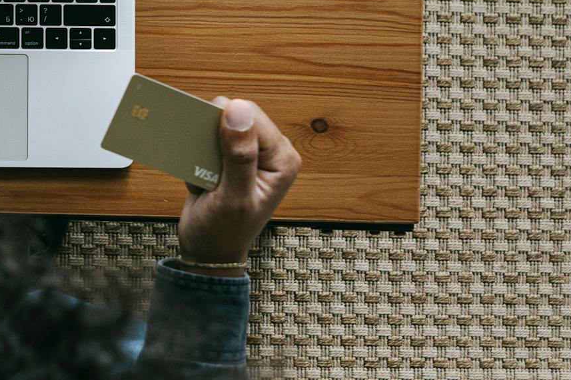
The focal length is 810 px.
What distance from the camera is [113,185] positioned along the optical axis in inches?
28.1

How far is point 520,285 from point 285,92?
60 centimetres

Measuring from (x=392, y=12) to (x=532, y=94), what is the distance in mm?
499

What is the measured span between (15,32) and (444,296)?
0.72 meters

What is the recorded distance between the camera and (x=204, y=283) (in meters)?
0.64

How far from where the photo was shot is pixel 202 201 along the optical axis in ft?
2.10

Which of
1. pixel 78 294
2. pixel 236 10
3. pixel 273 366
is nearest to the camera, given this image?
pixel 78 294

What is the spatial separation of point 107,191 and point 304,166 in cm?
18

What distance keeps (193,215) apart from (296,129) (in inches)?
5.6

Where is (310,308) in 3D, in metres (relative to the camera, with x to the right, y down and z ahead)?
(0.04, 0.17, 1.15)

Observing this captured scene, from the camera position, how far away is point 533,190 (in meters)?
1.17

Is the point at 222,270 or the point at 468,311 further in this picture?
the point at 468,311

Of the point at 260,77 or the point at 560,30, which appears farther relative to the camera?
the point at 560,30

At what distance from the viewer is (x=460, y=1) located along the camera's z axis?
1155mm

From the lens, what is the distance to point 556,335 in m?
1.18

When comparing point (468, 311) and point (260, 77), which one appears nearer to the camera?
point (260, 77)

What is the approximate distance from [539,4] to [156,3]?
2.17ft

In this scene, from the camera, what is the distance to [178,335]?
62cm

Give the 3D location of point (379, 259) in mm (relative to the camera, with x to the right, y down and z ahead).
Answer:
(133, 98, 1160)

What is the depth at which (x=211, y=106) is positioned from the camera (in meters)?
0.62

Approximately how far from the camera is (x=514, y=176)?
1.17 metres

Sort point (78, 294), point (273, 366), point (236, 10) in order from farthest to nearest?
point (273, 366) → point (236, 10) → point (78, 294)

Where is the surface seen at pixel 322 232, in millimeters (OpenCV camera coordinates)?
(51, 59, 1135)
